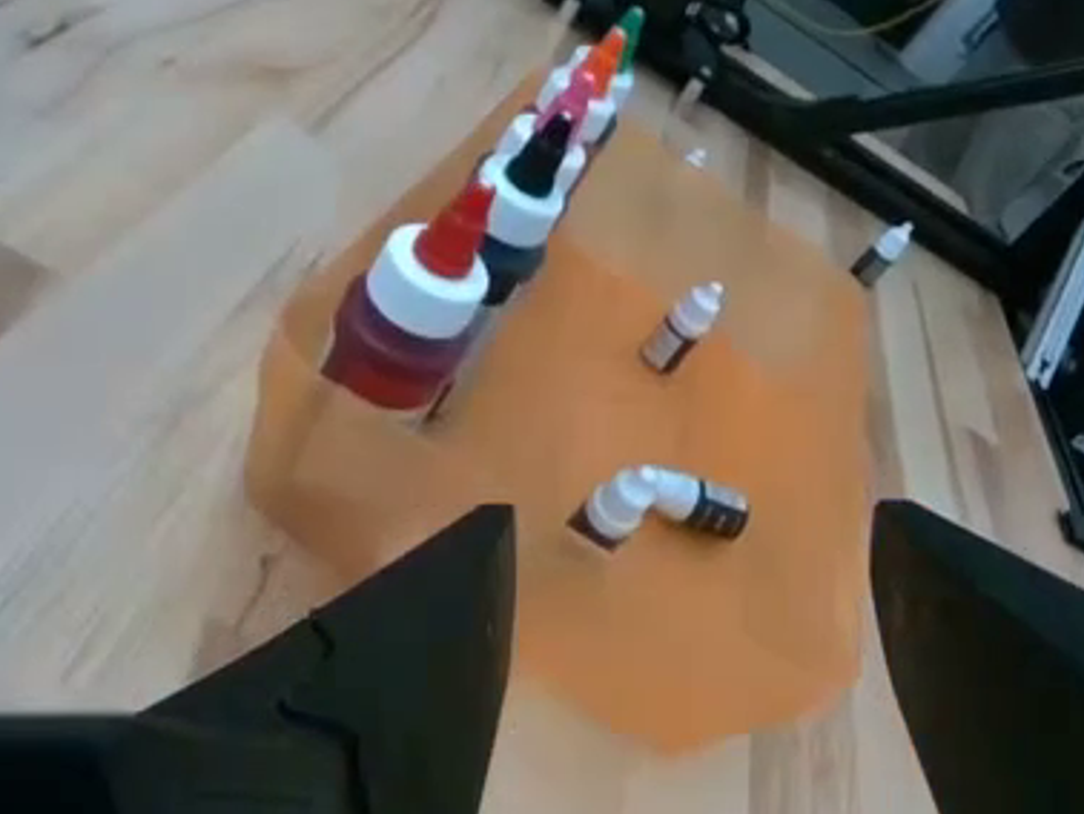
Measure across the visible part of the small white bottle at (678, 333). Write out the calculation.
True size ≈ 4.9 cm
Edges: (651, 367), (718, 285)
Apparent size = sqrt((718 - 651)^2 + (367 - 285)^2) = 106 px
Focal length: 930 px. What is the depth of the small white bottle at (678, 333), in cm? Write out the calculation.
Depth = focal length * true size / apparent size = 930 * 4.9 / 106 = 43.0 cm
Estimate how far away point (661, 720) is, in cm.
27.7
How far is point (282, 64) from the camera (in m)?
0.44
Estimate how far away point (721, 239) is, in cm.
45.0
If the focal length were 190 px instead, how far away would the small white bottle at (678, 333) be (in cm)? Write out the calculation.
Depth = focal length * true size / apparent size = 190 * 4.9 / 106 = 8.8 cm
